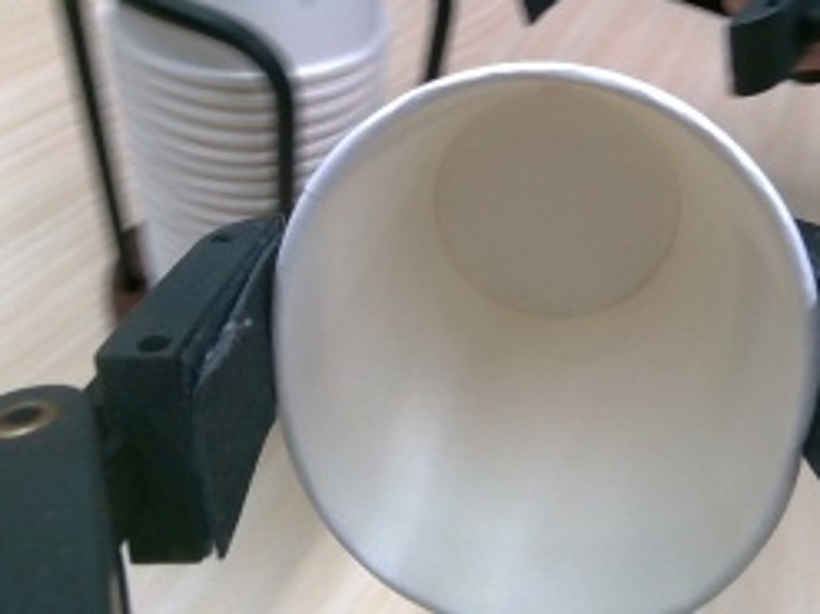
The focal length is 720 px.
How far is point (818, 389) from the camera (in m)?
0.080
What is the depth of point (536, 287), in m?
0.134
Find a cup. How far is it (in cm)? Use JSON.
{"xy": [549, 313], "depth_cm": 13.6}
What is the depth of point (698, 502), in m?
0.087
